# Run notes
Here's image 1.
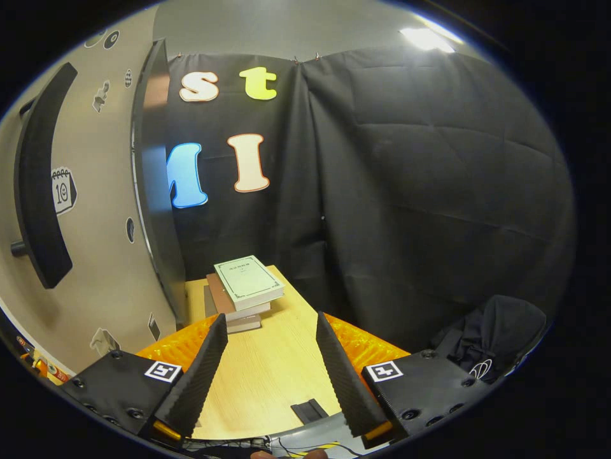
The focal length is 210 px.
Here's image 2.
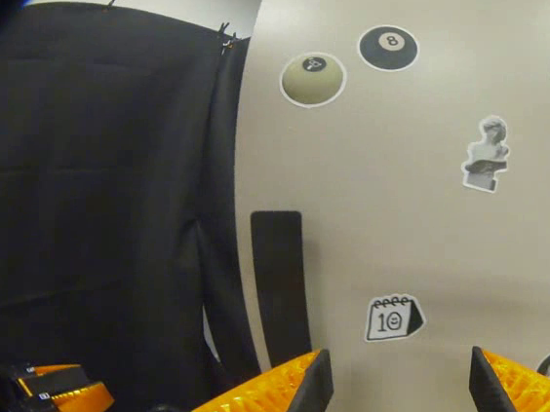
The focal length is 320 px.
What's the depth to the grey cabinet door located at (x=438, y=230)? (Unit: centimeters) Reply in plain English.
The range from the camera to the grey cabinet door located at (x=438, y=230) is 17.6 centimeters.

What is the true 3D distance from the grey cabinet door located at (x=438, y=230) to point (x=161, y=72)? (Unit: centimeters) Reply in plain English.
Going straight from the grey cabinet door located at (x=438, y=230) to point (x=161, y=72) covers 127.3 centimeters.

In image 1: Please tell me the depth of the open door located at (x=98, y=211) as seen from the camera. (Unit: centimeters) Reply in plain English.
The open door located at (x=98, y=211) is at a depth of 12.0 centimeters.

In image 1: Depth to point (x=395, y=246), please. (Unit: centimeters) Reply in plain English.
In camera coordinates, point (x=395, y=246) has a depth of 74.3 centimeters.

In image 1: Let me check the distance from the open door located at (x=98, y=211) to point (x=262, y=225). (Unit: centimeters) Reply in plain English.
The distance of the open door located at (x=98, y=211) from point (x=262, y=225) is about 74.1 centimeters.

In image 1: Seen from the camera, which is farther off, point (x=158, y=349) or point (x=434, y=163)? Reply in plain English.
Of point (x=158, y=349) and point (x=434, y=163), the one sitting further away is point (x=434, y=163).

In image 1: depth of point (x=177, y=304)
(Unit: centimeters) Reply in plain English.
The depth of point (x=177, y=304) is 34.7 centimeters.

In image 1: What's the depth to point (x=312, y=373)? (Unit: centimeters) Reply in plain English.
The camera depth at point (x=312, y=373) is 37.6 centimeters.

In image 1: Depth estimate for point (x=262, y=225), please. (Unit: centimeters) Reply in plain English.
From where the picture was taken, point (x=262, y=225) is about 86.1 centimeters away.

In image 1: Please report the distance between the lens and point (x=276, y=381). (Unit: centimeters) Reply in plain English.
The depth of point (x=276, y=381) is 34.7 centimeters.

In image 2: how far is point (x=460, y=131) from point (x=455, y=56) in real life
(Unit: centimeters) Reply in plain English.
In the real scene, point (x=455, y=56) and point (x=460, y=131) are separated by 6.8 centimeters, point to point.

